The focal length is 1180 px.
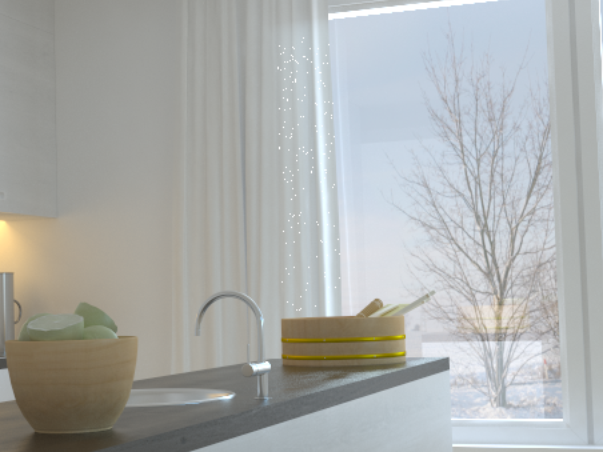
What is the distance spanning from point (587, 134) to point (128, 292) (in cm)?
209

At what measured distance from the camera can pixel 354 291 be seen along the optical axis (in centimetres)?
501

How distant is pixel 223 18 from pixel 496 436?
2.10m

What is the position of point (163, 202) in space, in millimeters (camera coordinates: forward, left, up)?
(5217, 612, 106)

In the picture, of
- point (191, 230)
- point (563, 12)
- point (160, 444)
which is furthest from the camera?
point (191, 230)

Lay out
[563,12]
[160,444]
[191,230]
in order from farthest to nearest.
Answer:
[191,230] → [563,12] → [160,444]

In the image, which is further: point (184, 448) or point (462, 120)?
point (462, 120)

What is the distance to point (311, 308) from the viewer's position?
16.1 ft

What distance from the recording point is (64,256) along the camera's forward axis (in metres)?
5.36

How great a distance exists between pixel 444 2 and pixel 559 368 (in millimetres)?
1580

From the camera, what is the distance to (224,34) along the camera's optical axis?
5090mm

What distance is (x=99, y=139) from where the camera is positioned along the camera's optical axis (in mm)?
5333

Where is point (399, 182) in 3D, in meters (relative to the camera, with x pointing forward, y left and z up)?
(4.97, -0.41, 0.18)

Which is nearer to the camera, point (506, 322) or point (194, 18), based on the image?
point (506, 322)

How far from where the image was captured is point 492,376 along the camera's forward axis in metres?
4.81

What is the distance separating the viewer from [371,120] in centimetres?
503

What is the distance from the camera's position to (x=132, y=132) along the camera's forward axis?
17.3ft

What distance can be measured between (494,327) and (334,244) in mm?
736

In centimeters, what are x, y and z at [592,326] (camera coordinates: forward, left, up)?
(466, -114, -39)

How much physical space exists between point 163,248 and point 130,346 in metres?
3.42

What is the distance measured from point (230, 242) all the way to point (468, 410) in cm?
122

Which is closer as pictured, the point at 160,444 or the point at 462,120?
the point at 160,444

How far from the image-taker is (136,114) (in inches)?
208
